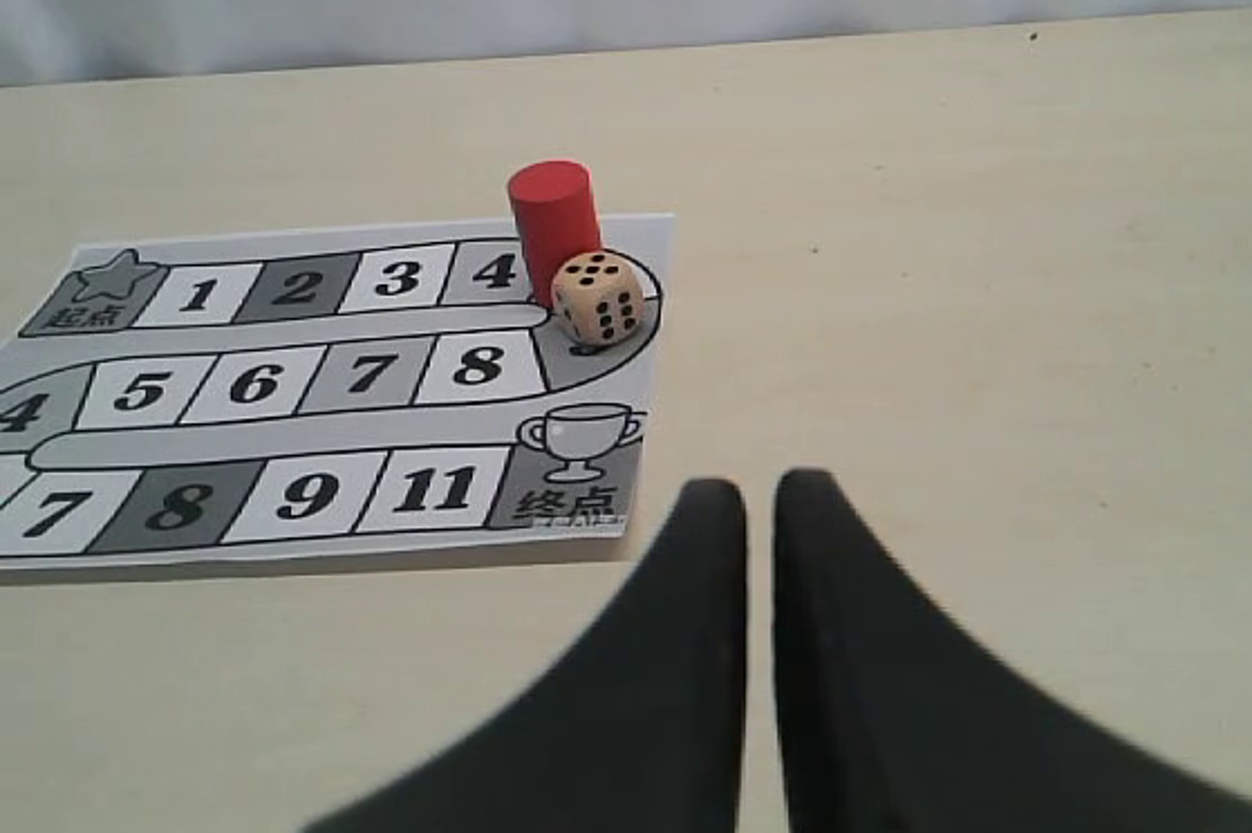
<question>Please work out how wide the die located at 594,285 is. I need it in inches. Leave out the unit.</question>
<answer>1.4</answer>
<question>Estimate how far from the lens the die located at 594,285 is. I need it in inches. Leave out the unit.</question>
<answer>17.1</answer>
